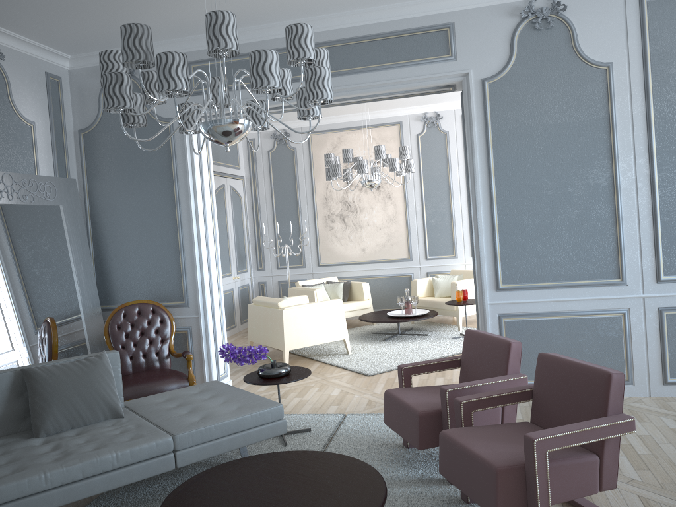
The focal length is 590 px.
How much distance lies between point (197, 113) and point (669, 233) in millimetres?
2997

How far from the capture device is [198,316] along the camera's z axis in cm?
447

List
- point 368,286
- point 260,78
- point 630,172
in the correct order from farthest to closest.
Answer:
point 368,286
point 630,172
point 260,78

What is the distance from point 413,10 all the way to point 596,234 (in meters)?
1.95

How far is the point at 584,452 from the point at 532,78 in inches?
99.8

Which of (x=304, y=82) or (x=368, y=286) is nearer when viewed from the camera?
(x=304, y=82)

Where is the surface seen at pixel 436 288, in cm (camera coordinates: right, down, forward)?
(118, 54, 707)

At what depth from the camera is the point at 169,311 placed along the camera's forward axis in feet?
14.9

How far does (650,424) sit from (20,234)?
4.09 m

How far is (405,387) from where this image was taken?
322cm

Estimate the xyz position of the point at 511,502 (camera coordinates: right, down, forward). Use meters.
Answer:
(0.62, 0.92, 2.09)

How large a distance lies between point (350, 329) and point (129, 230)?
3.34m

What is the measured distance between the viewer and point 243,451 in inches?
124

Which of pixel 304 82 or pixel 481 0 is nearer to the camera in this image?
pixel 481 0

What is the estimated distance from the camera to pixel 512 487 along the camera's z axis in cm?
209

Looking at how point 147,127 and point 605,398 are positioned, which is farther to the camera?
point 147,127

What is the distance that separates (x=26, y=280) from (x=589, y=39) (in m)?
4.02

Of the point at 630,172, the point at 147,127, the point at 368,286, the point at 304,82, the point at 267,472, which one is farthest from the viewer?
the point at 368,286

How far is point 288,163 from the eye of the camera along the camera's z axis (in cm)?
805

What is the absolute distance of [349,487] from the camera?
229 cm

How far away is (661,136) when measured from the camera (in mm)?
3732

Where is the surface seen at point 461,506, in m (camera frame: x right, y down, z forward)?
(0.54, 1.14, 2.53)

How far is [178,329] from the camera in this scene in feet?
14.8
